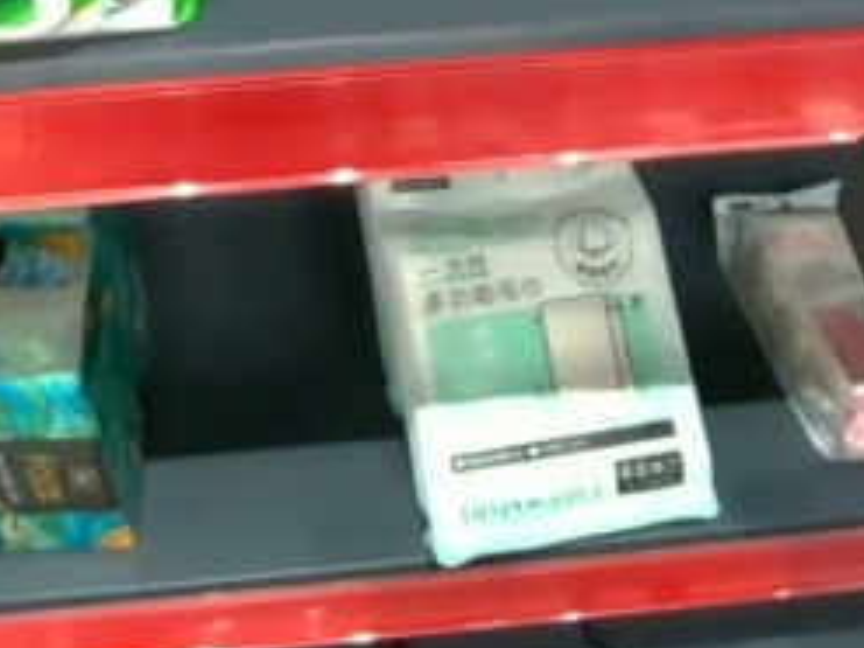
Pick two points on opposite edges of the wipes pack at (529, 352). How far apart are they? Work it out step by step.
Physical size ≈ 17.9 cm
Edges: (393, 378), (678, 324)
Size in the image = √((678 - 393)² + (378 - 324)²) = 290 px
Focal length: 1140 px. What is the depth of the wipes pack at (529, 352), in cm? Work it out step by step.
Depth = focal length · physical size / size in the image = 1140 · 17.9 / 290 = 70.4 cm
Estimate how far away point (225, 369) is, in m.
0.785
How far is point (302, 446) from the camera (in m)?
0.755
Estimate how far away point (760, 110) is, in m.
0.385
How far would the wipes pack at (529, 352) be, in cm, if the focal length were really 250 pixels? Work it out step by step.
Depth = focal length · physical size / size in the image = 250 · 17.9 / 290 = 15.4 cm
